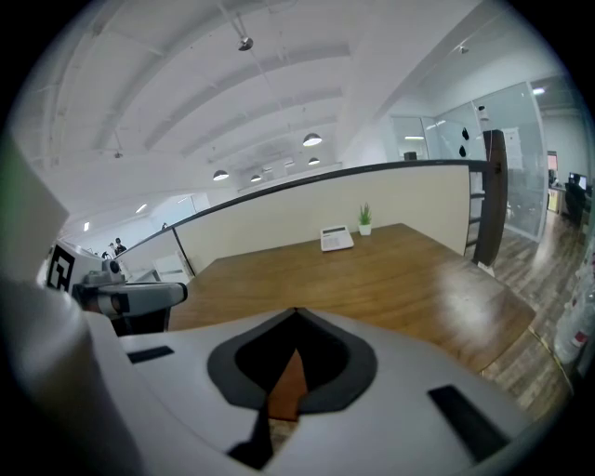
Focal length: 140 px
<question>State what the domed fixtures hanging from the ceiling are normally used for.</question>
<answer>Lighting the room</answer>
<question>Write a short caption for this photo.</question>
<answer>Gripper view of a wooden office desk</answer>
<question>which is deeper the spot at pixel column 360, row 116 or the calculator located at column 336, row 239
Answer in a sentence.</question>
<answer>The spot at pixel column 360, row 116 is the more distant one.</answer>
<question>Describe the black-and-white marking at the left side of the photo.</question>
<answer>It is a blocky square pattern that looks like a fiducial marker.</answer>
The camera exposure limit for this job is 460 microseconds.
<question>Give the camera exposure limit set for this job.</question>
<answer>460 microseconds</answer>
